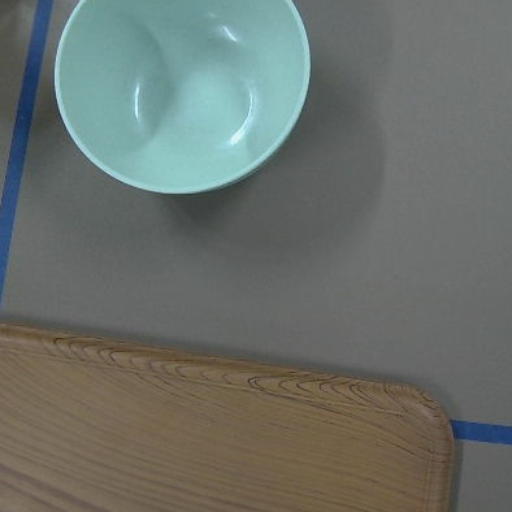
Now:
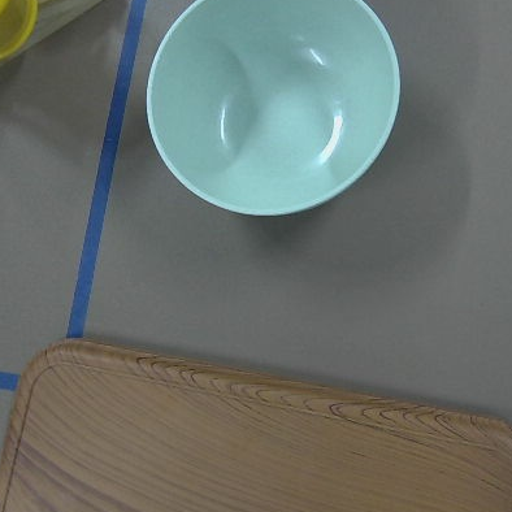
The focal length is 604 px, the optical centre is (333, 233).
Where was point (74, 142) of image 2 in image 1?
out of view
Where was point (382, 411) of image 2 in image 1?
[299, 382]
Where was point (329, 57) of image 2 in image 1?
[244, 36]
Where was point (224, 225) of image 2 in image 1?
[141, 204]
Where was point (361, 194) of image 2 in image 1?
[279, 172]
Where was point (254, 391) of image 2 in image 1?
[173, 368]
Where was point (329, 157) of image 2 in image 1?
[245, 136]
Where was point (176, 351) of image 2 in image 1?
[94, 331]
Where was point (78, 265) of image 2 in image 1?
out of view
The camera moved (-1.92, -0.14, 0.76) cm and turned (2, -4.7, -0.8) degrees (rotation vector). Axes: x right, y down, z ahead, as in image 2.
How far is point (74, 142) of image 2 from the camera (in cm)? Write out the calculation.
In image 1: out of view, so can't triangulate
Depth by eye: about 38.9 cm
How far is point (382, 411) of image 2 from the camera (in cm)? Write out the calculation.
In image 1: (299, 382)
Lens distortion: small
With the camera's turn undone = (299, 382) rotated by (-2, 4.7, 0.8) degrees = (346, 404)
Parallax in x = 346 - 382 = -36 px
Pixels from centre = 346 - 333 = 13 px
Depth = (focal length * move right - pixels from centre * move ahead) / parallax = (604 * (-1.92) - 13 * 0.76) / (-36) = (-1159.68 - 9.88) / (-36) = -1169.56 / (-36) = 32.5 cm
